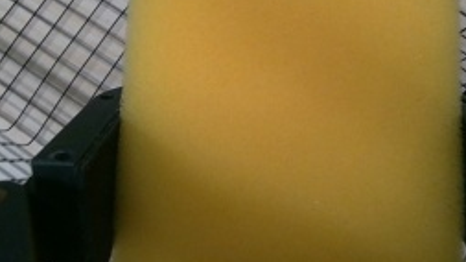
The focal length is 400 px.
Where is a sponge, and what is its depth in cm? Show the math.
Position in the image: (293, 107)
Endpoints: (122, 104), (459, 104)
Size in the image = 459 - 122 = 337 px
Real size ≈ 6.4 cm
Distance from the camera = focal length · real size / size in the image = 400 · 6.4 / 337 = 7.6 cm
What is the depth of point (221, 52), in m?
0.075
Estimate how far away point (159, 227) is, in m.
0.073
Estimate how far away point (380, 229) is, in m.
0.073
